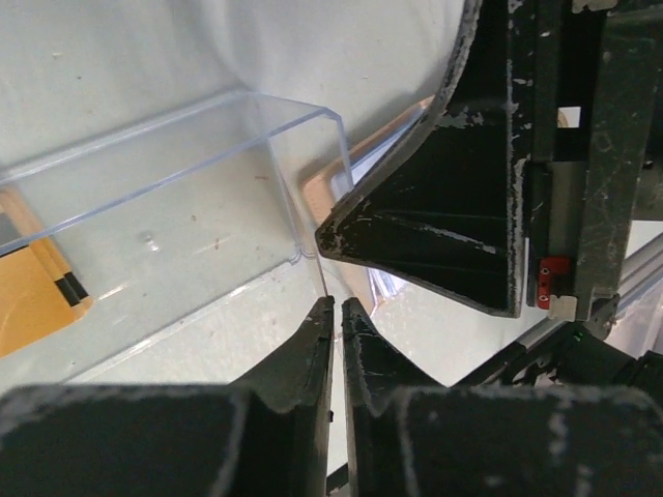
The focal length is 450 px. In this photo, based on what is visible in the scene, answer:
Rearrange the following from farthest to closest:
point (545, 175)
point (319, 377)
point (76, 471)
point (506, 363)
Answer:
point (506, 363), point (545, 175), point (319, 377), point (76, 471)

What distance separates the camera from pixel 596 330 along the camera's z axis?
51.1 centimetres

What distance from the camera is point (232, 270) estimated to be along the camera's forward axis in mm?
222

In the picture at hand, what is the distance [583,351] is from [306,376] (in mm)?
468

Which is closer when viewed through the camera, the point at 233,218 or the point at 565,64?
the point at 565,64

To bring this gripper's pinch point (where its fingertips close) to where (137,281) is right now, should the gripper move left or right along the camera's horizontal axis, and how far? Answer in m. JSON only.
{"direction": "left", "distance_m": 0.087}

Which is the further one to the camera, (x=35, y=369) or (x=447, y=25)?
(x=447, y=25)

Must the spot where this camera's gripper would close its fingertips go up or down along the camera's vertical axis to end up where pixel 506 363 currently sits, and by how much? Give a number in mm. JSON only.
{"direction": "down", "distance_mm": 93}

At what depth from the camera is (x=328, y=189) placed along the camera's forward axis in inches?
9.14

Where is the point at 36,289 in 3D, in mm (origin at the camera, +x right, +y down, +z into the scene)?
(-107, 15, 164)

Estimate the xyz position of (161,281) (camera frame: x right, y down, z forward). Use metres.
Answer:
(-0.077, 0.015, 0.203)

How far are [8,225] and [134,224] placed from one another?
42 millimetres

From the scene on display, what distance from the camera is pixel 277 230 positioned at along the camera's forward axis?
228 millimetres

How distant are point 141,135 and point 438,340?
10.42 inches

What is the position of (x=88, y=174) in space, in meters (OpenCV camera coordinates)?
(-0.092, -0.028, 0.170)

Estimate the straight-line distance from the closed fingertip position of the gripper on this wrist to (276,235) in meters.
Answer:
0.089

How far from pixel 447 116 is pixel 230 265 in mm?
140

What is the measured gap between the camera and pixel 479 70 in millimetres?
103

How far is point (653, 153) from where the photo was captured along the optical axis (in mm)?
98

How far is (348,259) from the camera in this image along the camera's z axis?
0.173 meters

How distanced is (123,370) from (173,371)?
24 mm

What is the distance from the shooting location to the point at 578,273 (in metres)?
0.111

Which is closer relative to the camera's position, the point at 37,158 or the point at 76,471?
the point at 76,471

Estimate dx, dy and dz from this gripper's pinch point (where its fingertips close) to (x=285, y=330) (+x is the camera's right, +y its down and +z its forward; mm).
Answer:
(-28, 28, 108)

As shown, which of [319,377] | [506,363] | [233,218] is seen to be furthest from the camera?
[506,363]

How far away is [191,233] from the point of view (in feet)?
0.665

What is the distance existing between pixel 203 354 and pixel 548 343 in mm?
370
